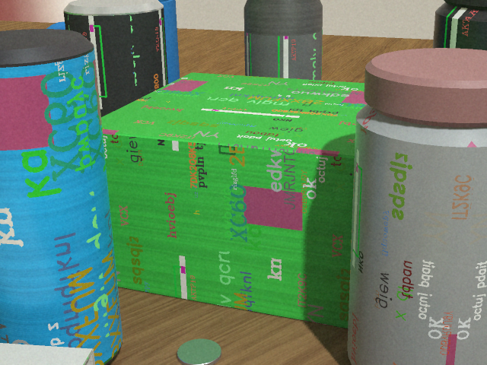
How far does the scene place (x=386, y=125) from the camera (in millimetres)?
232

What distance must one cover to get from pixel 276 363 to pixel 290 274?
0.042 meters

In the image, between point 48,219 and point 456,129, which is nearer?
point 456,129

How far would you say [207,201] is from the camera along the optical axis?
314 mm

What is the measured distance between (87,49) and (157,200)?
0.312 feet

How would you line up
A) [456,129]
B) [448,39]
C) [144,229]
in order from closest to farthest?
[456,129], [144,229], [448,39]

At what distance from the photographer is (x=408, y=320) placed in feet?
0.804

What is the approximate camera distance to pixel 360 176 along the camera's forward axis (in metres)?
0.248

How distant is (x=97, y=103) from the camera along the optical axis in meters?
0.258

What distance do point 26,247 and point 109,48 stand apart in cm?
22.3

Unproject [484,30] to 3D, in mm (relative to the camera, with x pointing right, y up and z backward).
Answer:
(122, 77, -355)

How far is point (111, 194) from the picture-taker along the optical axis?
0.332m

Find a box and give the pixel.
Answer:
[237,193]

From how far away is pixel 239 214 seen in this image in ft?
1.020

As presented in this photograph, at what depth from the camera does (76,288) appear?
0.264 meters

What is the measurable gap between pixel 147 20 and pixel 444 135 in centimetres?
27.7

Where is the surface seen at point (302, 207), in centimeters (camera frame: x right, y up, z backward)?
(2.5, -1.1, -29.8)

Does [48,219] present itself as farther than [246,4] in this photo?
No
